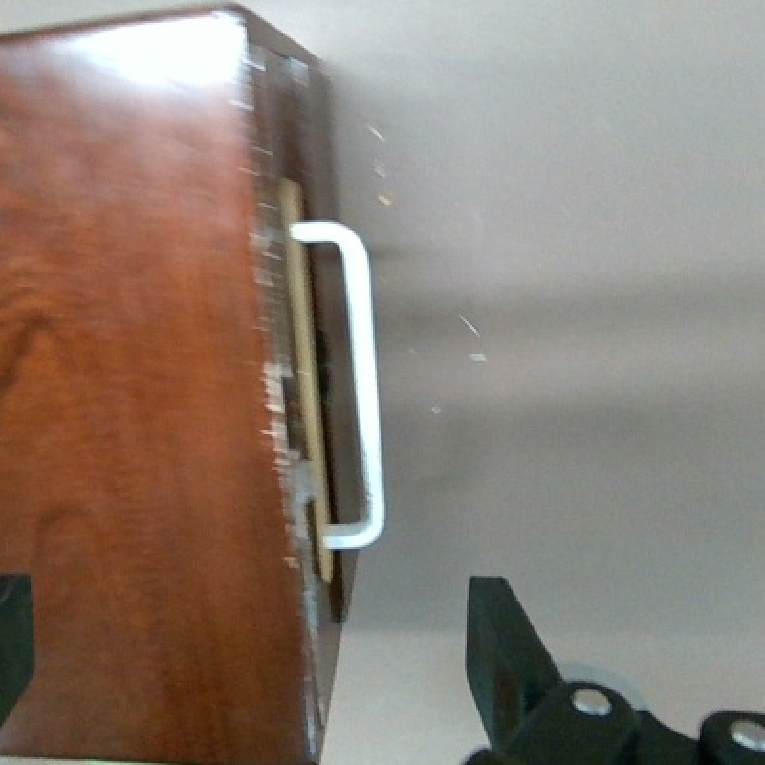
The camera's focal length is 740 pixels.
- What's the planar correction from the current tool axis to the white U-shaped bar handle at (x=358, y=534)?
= Right: 4.0 cm, down: 6.7 cm
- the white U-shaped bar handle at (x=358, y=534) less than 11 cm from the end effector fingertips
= No
